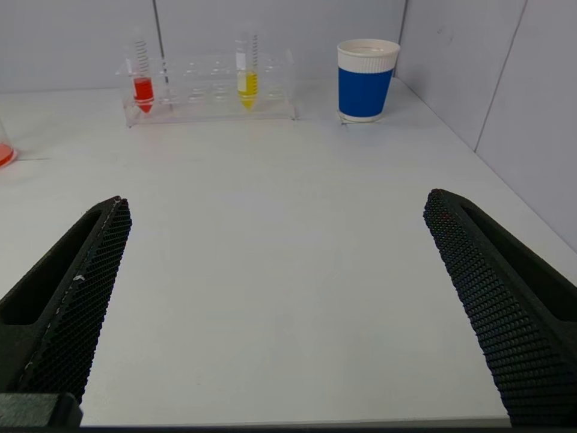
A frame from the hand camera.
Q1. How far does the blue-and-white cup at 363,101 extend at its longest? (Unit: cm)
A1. It measures roughly 11 cm.

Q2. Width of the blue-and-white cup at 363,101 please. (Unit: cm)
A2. I'd put it at 6 cm.

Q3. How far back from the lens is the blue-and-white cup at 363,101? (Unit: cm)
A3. Close to 51 cm.

